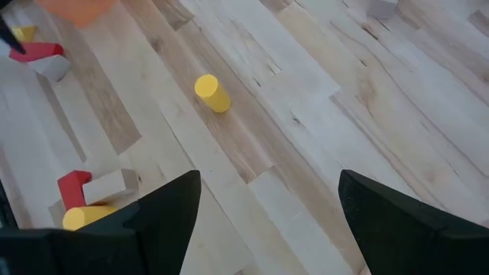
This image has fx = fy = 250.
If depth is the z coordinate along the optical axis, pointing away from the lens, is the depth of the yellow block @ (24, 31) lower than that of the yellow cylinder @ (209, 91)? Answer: no
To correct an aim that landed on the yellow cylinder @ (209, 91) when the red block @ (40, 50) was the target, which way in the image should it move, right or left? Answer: left
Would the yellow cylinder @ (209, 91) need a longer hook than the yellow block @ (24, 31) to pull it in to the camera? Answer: no
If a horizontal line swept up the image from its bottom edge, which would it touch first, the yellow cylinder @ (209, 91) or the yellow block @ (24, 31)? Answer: the yellow cylinder
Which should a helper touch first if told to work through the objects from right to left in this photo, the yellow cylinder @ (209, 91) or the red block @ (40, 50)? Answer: the yellow cylinder
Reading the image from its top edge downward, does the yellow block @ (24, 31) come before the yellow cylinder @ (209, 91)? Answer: yes
